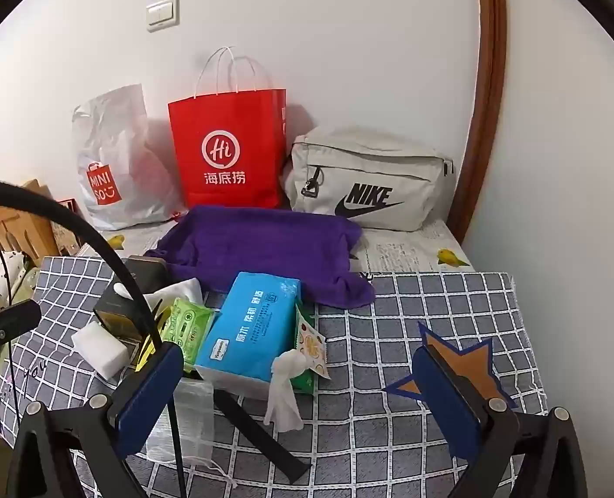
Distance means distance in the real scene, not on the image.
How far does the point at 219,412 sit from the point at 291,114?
606 mm

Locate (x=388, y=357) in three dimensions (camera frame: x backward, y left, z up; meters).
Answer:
(-0.317, -0.108, -0.140)

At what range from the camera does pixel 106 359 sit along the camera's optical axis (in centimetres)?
24.8

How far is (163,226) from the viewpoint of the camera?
0.565 metres

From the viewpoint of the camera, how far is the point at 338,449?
0.219m

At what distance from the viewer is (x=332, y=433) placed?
236 mm

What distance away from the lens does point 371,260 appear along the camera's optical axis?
0.485m

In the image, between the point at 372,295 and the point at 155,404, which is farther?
the point at 372,295

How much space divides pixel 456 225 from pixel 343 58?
55.0cm

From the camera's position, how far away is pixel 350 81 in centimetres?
53.1

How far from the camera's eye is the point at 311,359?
28.4 centimetres

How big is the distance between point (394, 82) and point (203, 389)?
2.290ft

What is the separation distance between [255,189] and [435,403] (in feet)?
1.771

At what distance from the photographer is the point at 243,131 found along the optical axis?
485 mm

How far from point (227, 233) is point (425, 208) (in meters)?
0.428

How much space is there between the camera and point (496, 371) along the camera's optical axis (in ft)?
0.915

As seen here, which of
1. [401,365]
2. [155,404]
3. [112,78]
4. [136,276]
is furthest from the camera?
[112,78]

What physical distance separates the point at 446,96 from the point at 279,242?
0.554 m

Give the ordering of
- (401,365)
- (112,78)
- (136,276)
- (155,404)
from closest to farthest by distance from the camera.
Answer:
(155,404) → (401,365) → (136,276) → (112,78)

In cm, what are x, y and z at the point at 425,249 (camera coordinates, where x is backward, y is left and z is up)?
(-51.6, -24.4, 0.1)

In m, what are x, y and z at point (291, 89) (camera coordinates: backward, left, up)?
(-0.543, 0.032, 0.371)

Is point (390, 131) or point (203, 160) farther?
point (390, 131)
